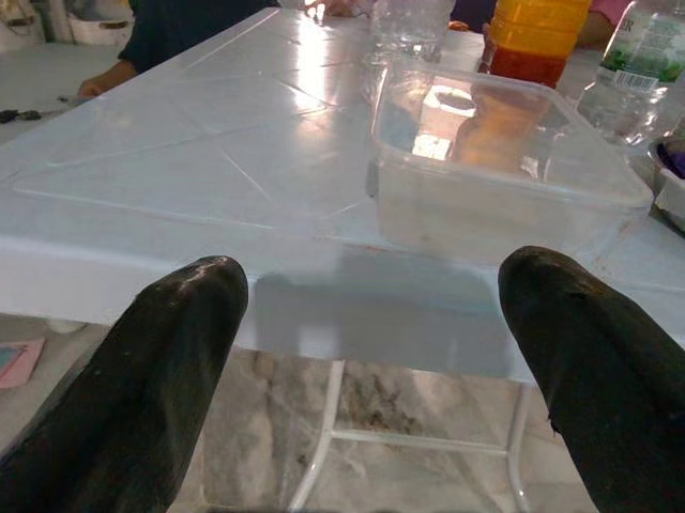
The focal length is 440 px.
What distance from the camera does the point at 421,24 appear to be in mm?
326

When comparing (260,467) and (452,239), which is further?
(260,467)

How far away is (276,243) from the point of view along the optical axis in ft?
0.620

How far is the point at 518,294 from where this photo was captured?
95 millimetres

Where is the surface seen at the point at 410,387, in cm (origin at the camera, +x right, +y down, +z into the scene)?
(14.7, 30.5, 100.3)

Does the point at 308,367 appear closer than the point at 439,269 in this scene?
No

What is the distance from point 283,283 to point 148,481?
0.370ft

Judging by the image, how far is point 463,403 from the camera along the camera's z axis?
0.990m

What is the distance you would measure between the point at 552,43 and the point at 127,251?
1.049 feet

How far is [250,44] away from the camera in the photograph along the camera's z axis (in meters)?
0.512

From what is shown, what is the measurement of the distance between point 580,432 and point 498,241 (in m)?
0.125

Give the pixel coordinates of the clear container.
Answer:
(502, 170)

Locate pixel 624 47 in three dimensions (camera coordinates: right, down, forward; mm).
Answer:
(219, -164, 342)

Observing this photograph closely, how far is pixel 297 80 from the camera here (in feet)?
1.335

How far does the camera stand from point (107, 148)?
0.241 meters

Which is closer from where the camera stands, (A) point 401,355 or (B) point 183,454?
(B) point 183,454

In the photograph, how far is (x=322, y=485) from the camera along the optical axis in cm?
83.2

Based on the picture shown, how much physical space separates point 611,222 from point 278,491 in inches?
32.32
